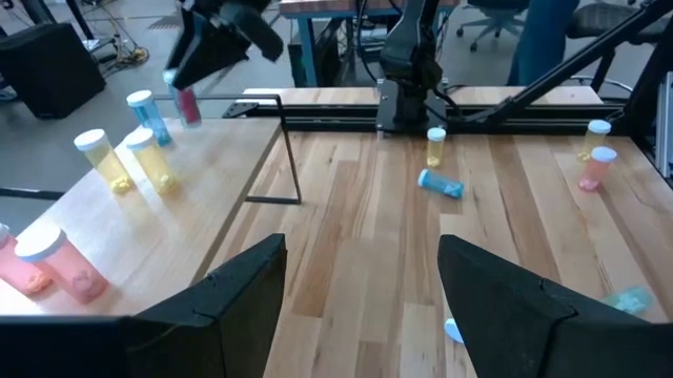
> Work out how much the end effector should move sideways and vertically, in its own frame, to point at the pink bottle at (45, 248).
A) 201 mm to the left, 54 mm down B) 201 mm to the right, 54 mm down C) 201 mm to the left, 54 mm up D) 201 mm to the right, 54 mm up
A) 201 mm to the left, 54 mm down
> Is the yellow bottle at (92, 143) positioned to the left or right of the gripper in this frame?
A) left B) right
A) left
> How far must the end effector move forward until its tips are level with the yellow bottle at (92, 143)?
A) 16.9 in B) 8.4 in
B) 8.4 in
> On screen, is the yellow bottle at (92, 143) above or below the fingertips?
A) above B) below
A) above
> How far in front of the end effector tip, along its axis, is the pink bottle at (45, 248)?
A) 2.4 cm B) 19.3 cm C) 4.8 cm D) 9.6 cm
D) 9.6 cm
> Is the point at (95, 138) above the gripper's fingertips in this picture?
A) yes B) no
A) yes
